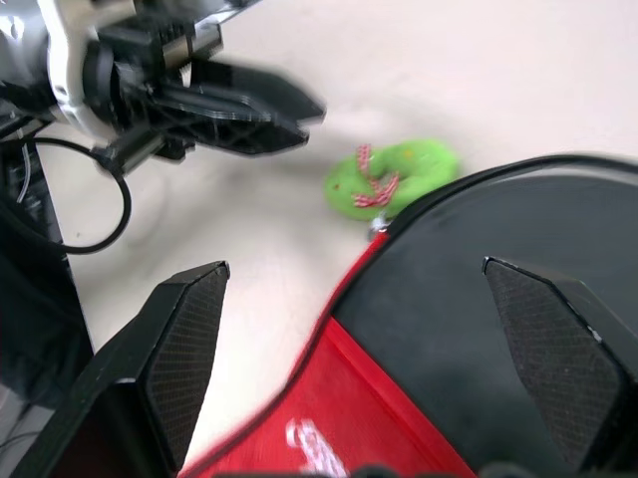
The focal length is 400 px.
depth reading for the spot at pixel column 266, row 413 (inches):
7
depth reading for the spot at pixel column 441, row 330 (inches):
7
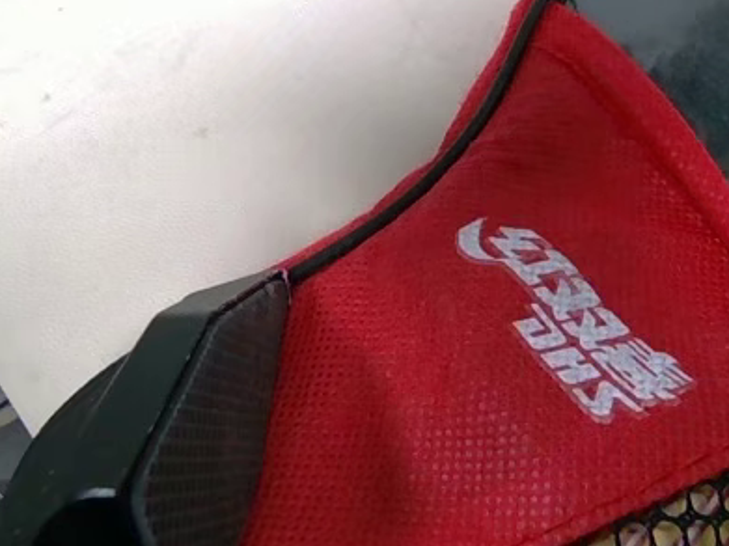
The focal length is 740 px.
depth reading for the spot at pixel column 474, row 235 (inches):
4
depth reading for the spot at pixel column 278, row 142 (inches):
6
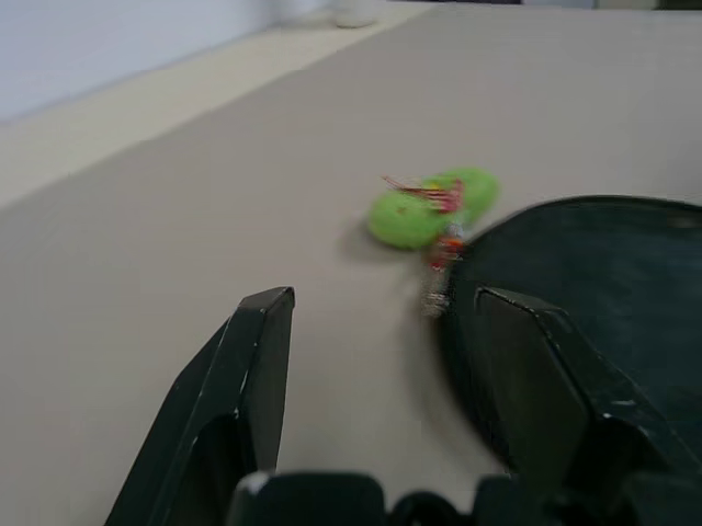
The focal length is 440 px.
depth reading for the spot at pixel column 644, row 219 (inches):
9
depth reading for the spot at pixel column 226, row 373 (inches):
3
